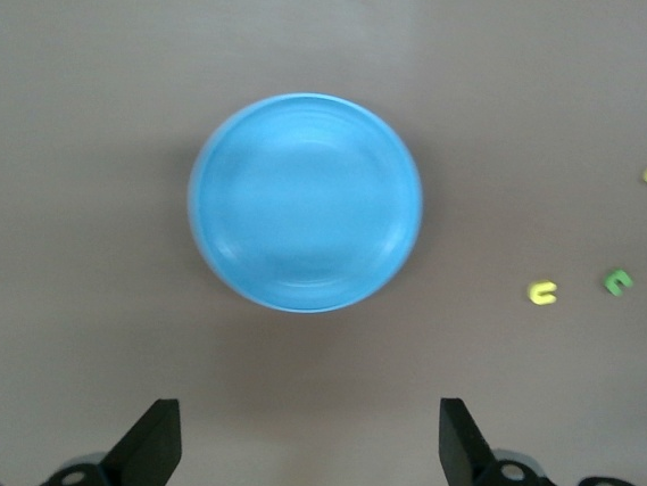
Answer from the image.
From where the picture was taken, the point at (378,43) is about 36.1 centimeters away.
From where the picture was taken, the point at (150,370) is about 44.9 centimeters away.
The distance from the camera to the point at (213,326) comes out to 43.8 centimeters.
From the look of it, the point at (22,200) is 38.4 centimeters from the camera.
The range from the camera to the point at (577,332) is 47.4 centimeters.
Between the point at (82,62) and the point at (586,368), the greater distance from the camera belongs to the point at (586,368).
